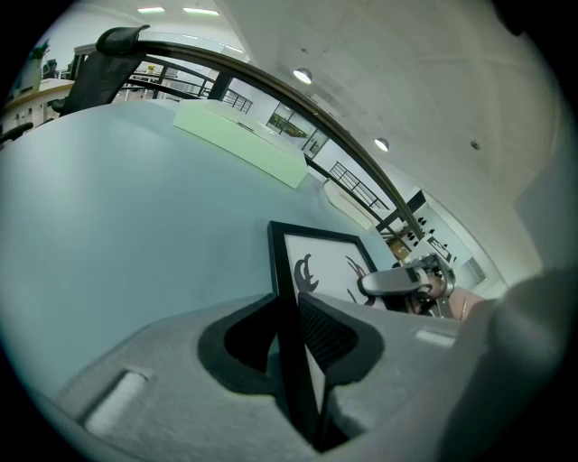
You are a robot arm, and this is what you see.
From the camera's viewpoint, the farther of the surface at column 307, row 230 and the surface at column 408, row 212 is the surface at column 408, row 212.
Of the surface at column 161, row 218 and the surface at column 219, row 125, the one farther from the camera is the surface at column 219, row 125.
Of the surface at column 312, row 187 and the surface at column 293, row 250, the camera is closer to the surface at column 293, row 250.
The Euclidean distance from the surface at column 408, row 212 to the surface at column 293, row 250 measures 48 inches.
In the real scene, the surface at column 255, row 157 and the surface at column 307, row 230 are separated by 8 inches, point to point.
The z-distance from the camera to the surface at column 255, row 157 is 11 inches.
